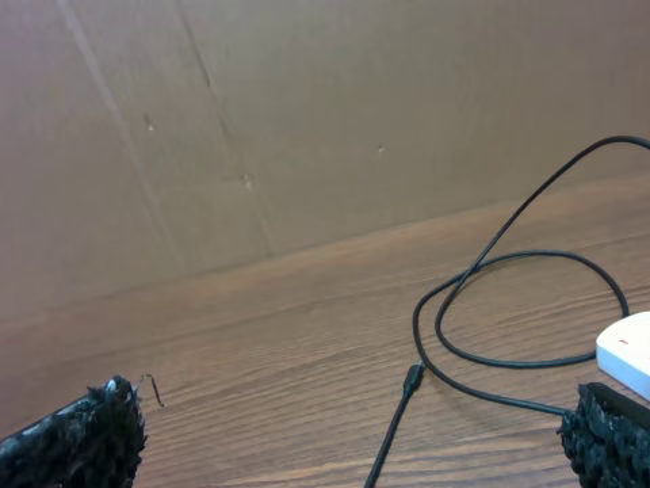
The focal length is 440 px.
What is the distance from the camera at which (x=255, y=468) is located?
0.327 m

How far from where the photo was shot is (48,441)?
0.071m

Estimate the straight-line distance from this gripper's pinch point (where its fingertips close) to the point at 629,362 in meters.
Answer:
0.263

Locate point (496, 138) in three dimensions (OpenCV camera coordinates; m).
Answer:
(0.233, -0.142, 0.575)

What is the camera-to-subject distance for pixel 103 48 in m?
0.579

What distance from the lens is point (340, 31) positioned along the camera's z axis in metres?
0.543

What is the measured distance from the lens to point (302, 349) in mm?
439

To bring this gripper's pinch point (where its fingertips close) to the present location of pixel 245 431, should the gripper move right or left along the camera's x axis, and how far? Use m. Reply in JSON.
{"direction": "left", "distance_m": 0.072}

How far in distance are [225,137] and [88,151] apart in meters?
0.193

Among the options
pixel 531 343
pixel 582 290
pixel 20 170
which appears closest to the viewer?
pixel 531 343

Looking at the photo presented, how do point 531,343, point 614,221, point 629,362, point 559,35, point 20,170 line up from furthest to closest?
point 20,170 > point 559,35 > point 614,221 > point 531,343 > point 629,362

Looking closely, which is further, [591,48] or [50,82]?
[50,82]

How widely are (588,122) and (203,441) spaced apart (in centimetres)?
58.5

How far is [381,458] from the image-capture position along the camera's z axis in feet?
0.972

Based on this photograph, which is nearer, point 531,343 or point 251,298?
point 531,343

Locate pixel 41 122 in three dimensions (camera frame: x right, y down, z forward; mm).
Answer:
(-381, -164, 624)

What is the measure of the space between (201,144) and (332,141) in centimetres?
18.0

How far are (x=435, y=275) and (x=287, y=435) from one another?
0.236 meters

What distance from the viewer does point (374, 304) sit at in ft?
1.547

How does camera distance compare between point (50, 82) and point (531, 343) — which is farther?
point (50, 82)

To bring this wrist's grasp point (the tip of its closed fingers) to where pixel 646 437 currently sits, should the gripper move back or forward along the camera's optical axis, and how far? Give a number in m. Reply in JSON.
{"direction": "back", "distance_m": 0.026}

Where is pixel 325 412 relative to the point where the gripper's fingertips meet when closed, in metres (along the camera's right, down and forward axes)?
(-0.007, 0.101, 0.259)

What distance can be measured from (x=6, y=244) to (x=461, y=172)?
0.684 metres

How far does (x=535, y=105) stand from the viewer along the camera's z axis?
21.75 inches

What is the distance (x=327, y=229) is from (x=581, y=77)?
0.396 m

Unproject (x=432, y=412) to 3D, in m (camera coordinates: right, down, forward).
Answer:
(0.080, 0.125, 0.318)

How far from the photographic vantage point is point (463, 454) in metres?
0.279
